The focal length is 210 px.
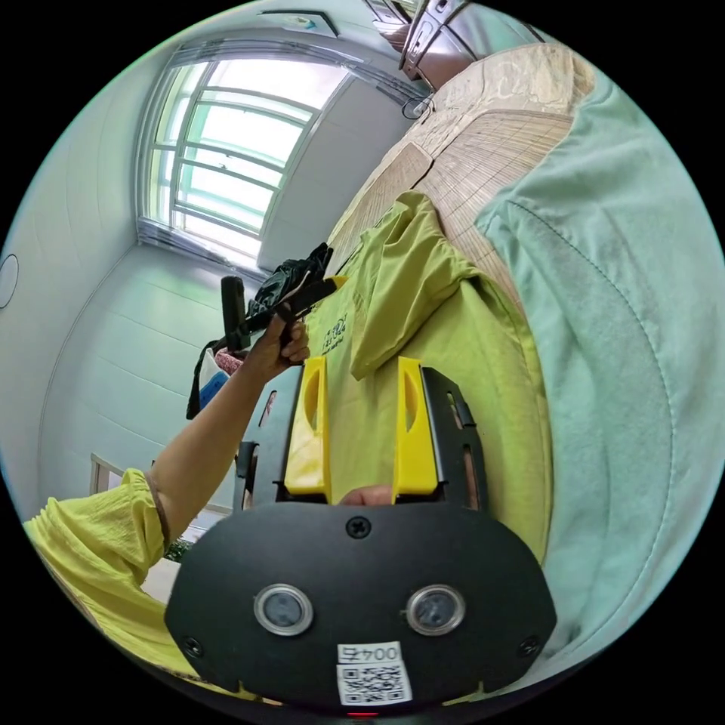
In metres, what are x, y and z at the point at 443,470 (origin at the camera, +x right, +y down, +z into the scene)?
(0.028, 0.034, 0.064)

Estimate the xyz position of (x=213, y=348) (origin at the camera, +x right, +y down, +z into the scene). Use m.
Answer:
(-0.709, -0.097, 0.861)

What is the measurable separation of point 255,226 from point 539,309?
9.921ft

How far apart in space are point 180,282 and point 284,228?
1.658 metres

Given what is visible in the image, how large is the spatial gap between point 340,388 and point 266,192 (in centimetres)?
262.1

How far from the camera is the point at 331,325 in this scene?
47.9cm

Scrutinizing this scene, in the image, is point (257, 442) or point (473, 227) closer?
point (257, 442)

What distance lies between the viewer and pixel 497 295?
0.407ft

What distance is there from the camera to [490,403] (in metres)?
0.113

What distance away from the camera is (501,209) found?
105mm

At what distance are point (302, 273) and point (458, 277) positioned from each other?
0.957 metres

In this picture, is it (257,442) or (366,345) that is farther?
(366,345)

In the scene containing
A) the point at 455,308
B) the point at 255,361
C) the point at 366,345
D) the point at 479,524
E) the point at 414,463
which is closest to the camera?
the point at 479,524

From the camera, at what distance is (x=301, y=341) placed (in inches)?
12.17

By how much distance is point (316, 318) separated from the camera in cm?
65.2

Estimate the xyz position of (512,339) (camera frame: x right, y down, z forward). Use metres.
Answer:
(0.090, -0.018, 0.106)

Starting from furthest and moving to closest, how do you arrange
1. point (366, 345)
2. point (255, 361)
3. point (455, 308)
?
point (255, 361) → point (366, 345) → point (455, 308)

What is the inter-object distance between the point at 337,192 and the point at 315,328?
190.8 cm

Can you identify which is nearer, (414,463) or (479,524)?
(479,524)

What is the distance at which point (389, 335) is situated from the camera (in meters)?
0.207

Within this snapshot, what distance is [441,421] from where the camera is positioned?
8.0 centimetres

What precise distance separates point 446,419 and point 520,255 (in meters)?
0.126

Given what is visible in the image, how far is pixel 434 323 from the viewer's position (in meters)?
0.182
